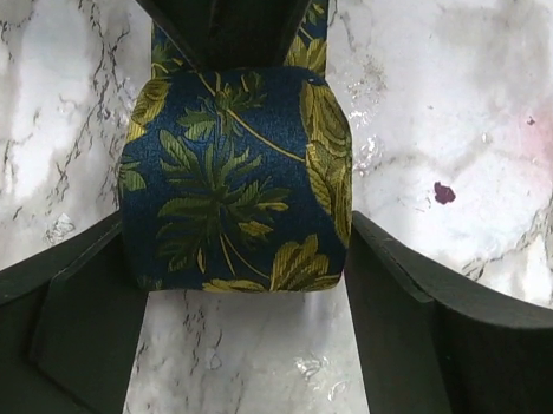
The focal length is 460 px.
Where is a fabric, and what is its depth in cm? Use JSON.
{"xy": [236, 164], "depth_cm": 10.9}
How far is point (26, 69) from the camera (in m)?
0.160
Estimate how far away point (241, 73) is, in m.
0.120
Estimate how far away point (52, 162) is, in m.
0.159
